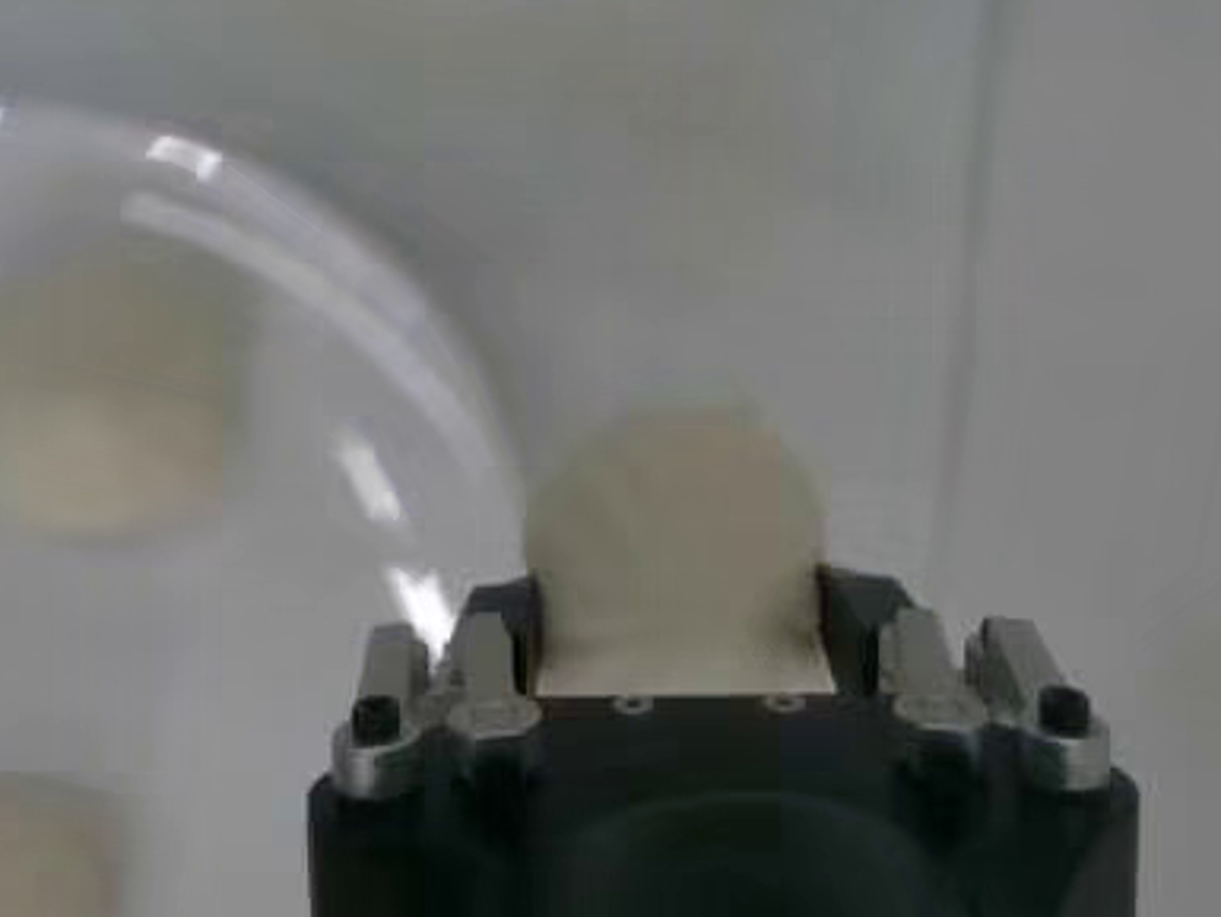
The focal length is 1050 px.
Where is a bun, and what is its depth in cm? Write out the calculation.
Location: (673, 521)
Endpoints: (528, 557), (822, 546)
Apparent size = sqrt((822 - 528)^2 + (557 - 546)^2) = 294 px
True size ≈ 6.3 cm
Depth = focal length * true size / apparent size = 1050 * 6.3 / 294 = 22.5 cm
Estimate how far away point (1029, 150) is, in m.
0.44
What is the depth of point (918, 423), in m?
0.42
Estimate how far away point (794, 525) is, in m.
0.22
